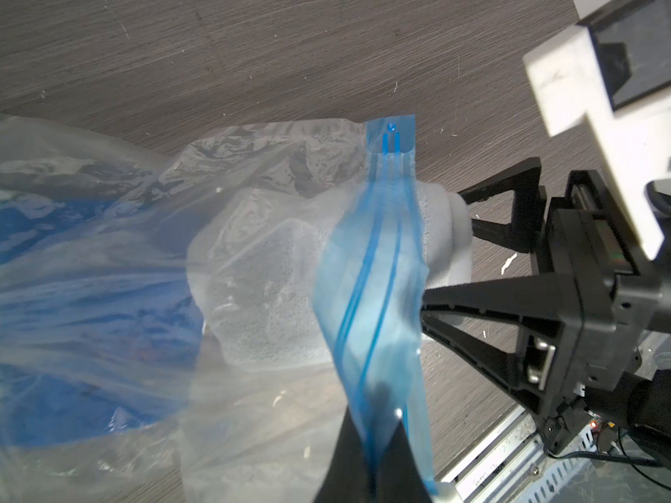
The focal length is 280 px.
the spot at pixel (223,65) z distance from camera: 283 millimetres.
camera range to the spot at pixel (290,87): 294 millimetres.
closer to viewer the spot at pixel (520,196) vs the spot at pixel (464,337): The spot at pixel (464,337).
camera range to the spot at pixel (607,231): 117 millimetres.
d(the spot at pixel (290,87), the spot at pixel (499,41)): 287 millimetres.
